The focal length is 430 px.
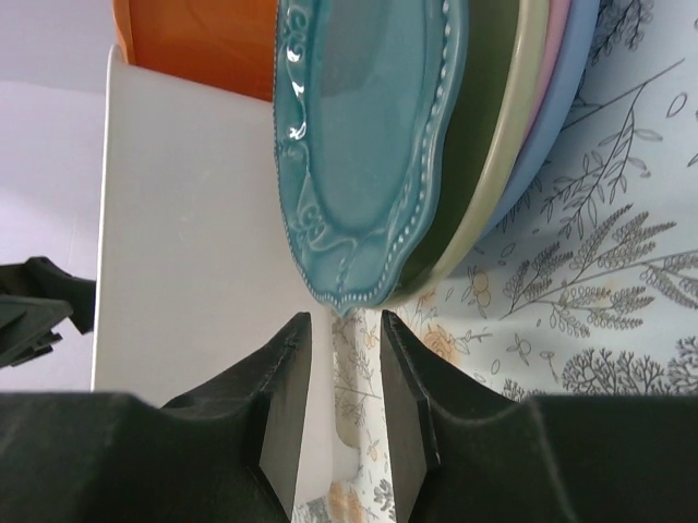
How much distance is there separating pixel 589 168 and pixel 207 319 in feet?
0.721

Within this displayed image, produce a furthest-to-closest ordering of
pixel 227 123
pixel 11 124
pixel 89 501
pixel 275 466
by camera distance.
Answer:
pixel 11 124 → pixel 227 123 → pixel 275 466 → pixel 89 501

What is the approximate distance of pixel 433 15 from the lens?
0.343 ft

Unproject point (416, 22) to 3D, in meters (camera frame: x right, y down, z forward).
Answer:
(0.022, -0.079, 0.137)

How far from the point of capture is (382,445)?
0.909 feet

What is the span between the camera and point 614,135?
0.133 m

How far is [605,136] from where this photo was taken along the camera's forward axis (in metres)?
0.136

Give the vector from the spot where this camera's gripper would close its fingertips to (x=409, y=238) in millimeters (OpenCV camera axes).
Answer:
(19, -27, -25)

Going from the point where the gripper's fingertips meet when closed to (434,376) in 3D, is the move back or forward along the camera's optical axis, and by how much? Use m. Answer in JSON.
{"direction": "back", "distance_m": 0.061}

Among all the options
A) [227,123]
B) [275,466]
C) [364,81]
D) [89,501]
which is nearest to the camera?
[89,501]

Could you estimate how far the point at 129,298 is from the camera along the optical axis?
246 millimetres

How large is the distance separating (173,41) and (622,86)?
0.978 feet

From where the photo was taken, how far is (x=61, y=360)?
33.33 inches

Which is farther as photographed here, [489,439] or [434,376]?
[434,376]

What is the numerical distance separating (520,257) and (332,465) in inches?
7.90

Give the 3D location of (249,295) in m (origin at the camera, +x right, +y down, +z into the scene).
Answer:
(-0.066, 0.019, 0.283)

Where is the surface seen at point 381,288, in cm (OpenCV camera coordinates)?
(1.1, 0.7, 14.5)

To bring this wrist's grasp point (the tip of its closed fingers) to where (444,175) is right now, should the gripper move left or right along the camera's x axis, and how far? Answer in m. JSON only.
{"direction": "right", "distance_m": 0.028}

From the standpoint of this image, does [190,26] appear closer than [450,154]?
No

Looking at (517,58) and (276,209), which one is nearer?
(517,58)

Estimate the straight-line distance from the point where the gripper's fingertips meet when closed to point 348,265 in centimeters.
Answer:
3.9

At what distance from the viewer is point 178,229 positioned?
26.8cm

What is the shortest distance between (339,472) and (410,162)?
9.57 inches

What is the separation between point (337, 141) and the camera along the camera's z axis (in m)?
0.212

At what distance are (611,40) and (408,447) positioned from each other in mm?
140

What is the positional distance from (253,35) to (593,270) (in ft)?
0.970

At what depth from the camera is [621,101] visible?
0.131 m
